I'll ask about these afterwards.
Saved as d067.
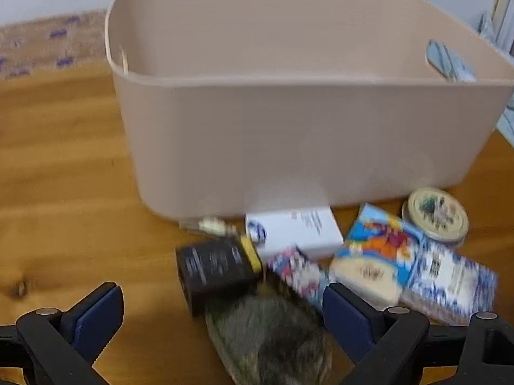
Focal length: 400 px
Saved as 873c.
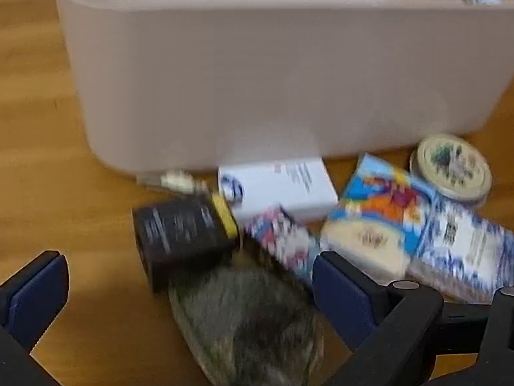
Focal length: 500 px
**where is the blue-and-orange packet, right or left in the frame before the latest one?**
Right.

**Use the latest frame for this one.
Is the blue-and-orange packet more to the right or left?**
Right.

